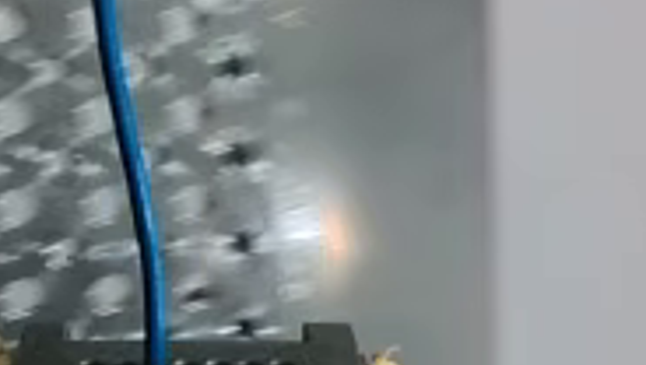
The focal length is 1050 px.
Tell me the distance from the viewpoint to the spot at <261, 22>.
238 mm
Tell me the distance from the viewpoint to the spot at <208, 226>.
235 mm
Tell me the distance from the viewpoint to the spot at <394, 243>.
249 mm
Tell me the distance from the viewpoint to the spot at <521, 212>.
273 mm
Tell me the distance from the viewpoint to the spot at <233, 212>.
237 mm
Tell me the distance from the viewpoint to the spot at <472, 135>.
254 mm
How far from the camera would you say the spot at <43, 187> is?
223 mm
